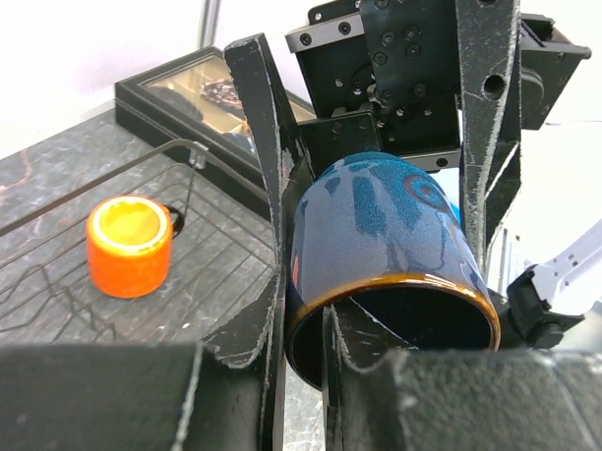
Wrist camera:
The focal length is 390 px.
i need the depth for the spot at x=212, y=283
I need it in centimeters. Number only. 51.5
Let me know whether the spot at x=485, y=245 is farther from the camera than 11 centimeters. Yes.
Estimate the camera's range to the spot at x=49, y=205. I need it in centimeters. Number only. 49.2
What depth does the camera see the spot at x=98, y=265 at in centimeters? Number only. 40.8
